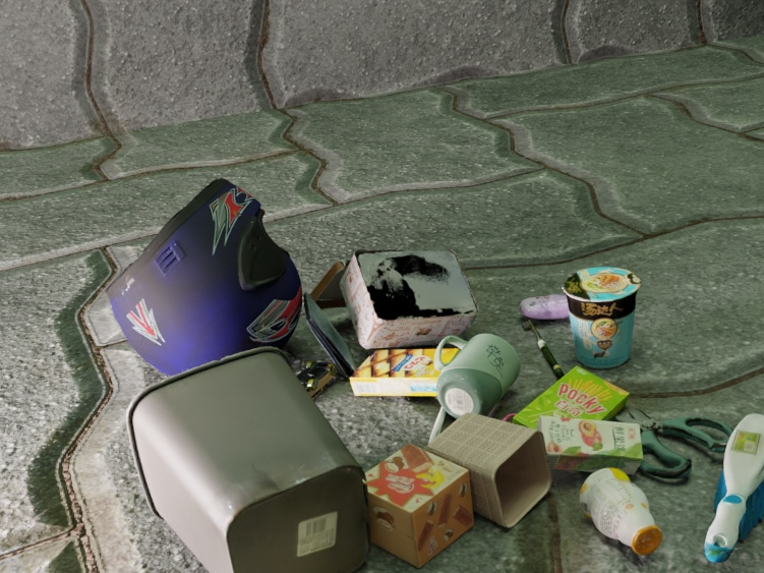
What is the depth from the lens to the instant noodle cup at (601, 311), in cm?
133.3
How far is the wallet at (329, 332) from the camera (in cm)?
137.1
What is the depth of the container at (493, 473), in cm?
106.9
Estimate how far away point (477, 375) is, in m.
1.210
